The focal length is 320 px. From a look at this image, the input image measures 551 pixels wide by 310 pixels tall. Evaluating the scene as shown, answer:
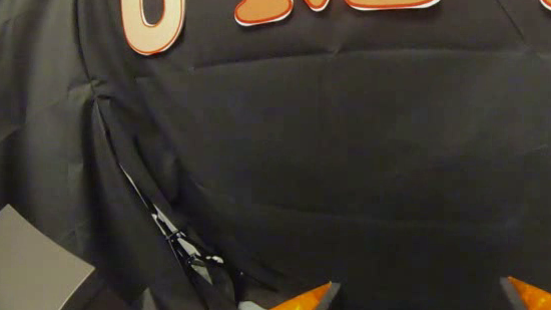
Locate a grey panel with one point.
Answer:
[26, 277]

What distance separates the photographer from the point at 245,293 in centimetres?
128.8

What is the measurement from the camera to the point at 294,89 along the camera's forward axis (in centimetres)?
59.5

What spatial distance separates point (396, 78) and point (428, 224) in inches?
13.74

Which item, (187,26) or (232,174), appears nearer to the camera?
(187,26)

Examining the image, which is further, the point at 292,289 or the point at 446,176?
the point at 292,289

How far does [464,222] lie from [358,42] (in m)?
0.447

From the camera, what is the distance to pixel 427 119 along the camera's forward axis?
19.36 inches

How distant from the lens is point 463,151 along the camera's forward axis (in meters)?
0.484

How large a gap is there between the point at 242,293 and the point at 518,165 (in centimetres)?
122.4

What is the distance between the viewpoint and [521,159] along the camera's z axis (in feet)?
1.420

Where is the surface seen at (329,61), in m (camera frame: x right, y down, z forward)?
(0.083, -0.183, 0.533)

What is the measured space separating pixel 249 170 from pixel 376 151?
0.320 meters

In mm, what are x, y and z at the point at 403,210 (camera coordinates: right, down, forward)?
(252, 130, 606)

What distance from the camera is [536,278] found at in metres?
0.533

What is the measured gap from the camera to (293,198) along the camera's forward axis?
743 mm

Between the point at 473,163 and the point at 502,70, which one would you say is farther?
the point at 473,163

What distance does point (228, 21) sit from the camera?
60.2cm
